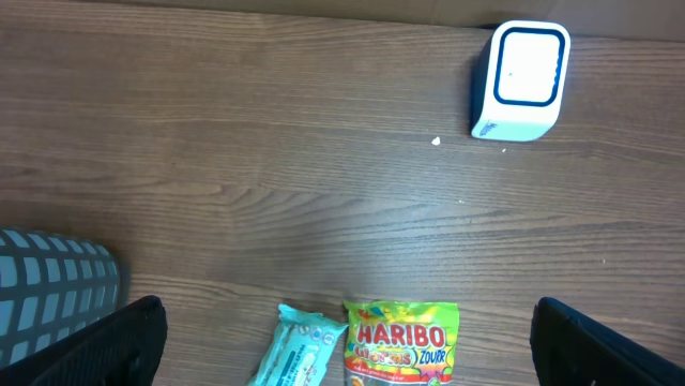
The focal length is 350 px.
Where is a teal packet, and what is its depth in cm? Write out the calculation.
Pixel: (307, 332)
Edge pixels: (271, 344), (325, 365)
Span in pixels = sqrt((325 - 271)^2 + (365 - 344)^2) = 58 px
Actual span: about 6.7 cm
Distance from the camera = focal length * actual span / span in pixels = 350 * 6.7 / 58 = 40.4 cm
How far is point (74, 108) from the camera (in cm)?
48.1
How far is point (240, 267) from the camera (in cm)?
44.2
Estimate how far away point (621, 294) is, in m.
0.43
